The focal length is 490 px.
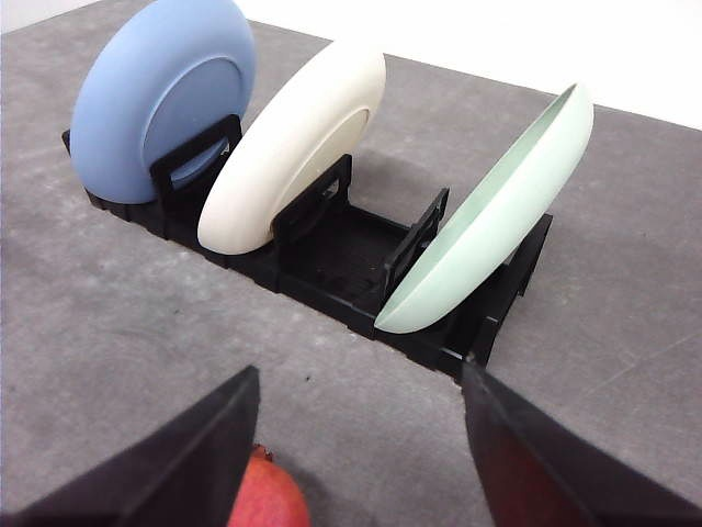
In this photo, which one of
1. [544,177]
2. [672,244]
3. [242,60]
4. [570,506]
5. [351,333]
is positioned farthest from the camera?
[672,244]

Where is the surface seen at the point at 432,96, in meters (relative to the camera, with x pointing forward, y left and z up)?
(0.657, -0.095, 0.219)

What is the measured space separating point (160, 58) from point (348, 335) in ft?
0.77

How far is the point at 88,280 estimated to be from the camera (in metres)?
0.41

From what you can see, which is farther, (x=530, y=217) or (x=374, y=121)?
(x=374, y=121)

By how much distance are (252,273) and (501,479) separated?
337mm

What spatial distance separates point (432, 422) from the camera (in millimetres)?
332

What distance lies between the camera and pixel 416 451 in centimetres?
31.7

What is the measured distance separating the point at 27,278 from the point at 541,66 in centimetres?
62.9

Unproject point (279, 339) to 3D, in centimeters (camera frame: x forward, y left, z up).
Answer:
(37.6, 6.2, -5.9)

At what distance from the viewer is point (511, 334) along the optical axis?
0.38 meters

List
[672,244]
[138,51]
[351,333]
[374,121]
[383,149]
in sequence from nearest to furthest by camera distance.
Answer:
[138,51]
[351,333]
[672,244]
[383,149]
[374,121]

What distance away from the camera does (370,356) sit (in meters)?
0.37

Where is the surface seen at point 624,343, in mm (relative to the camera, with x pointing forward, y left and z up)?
(380, -201, -62)

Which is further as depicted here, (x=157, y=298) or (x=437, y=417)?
(x=157, y=298)

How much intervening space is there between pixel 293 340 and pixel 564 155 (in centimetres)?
22.9

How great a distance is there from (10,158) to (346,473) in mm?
492

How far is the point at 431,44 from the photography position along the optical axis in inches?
28.12

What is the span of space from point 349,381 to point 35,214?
34.5cm

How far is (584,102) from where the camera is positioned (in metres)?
0.26

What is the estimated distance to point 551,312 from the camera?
39.9 centimetres

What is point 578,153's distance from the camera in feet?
0.85

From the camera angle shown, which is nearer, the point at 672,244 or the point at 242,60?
the point at 242,60
